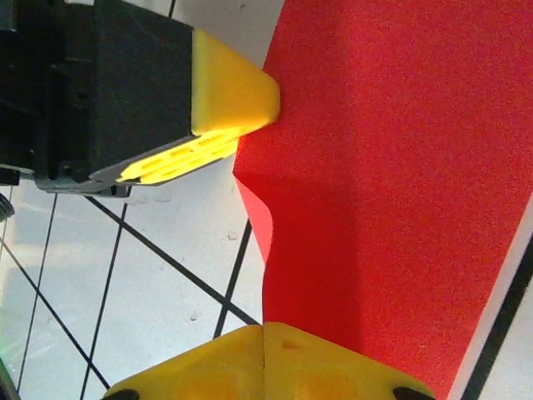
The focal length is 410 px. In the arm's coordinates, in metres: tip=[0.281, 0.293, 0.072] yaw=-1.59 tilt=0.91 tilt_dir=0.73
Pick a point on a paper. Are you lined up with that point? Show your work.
Paper: pixel (418, 151)
Spot straight below the gripper: (368, 319)
Error right in the image ≈ 0.021 m
Error up in the image ≈ 0.052 m
Image right, in the arm's axes = (cos(yaw), sin(yaw)) = (cos(-1.59), sin(-1.59)) = (-0.019, -1.000)
Image up, in the arm's axes = (-sin(yaw), cos(yaw)) = (1.000, -0.019)
Move = error right × image right + error up × image up = 0.021 × (-0.019, -1.000) + 0.052 × (1.000, -0.019) = (0.052, -0.022) m
Goal = tip + move = (0.281, 0.293) + (0.052, -0.022) = (0.333, 0.271) m
Length of the move = √(0.052² + (-0.022)²) = 0.056 m
Lined up (within 0.02 m)? 0.056 ≥ 0.02, so no
